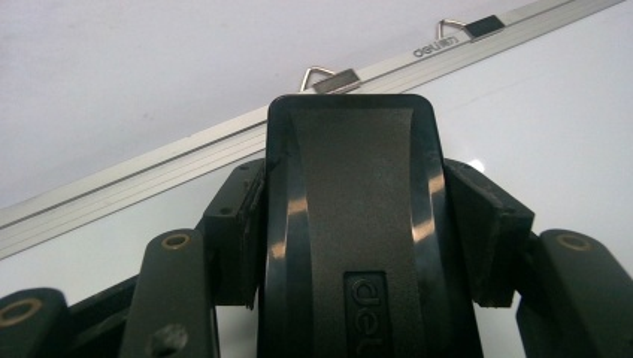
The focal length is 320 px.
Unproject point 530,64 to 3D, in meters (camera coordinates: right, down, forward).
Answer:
(0.092, -0.049, 0.137)

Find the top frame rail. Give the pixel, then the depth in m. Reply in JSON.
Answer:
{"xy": [150, 185], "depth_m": 0.113}

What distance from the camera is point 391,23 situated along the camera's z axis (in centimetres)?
16.1

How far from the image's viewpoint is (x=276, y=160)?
80 millimetres

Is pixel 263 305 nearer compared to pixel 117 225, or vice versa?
pixel 263 305

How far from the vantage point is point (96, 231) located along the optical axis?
0.355ft

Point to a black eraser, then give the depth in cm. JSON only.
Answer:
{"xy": [351, 163], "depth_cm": 8.0}

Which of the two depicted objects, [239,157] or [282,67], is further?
[282,67]

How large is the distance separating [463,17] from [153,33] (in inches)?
6.14

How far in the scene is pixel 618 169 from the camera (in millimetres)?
115

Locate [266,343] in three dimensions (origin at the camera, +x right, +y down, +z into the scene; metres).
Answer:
(-0.009, 0.032, 0.063)

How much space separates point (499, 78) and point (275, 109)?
10.1 centimetres

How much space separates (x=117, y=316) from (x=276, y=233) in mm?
33

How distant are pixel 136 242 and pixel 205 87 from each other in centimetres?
7.3

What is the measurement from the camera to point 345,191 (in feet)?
0.250

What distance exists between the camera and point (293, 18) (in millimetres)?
163

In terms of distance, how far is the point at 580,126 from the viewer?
0.124 m

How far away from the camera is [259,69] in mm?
149

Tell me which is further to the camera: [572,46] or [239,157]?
[572,46]
